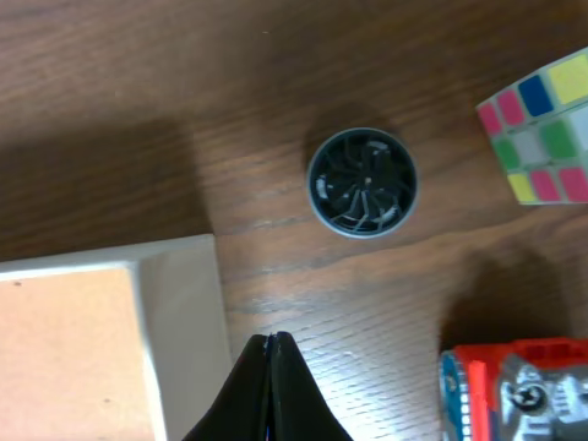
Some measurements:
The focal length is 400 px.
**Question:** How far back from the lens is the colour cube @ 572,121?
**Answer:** 14.6 cm.

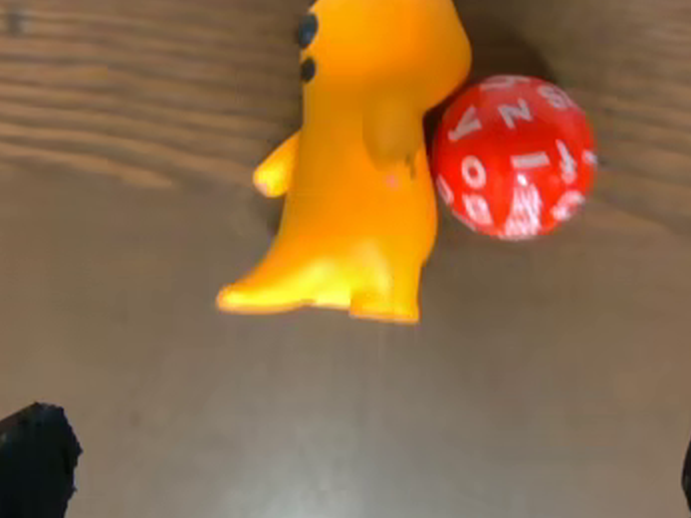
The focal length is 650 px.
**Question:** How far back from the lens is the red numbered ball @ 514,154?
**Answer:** 22.9 cm.

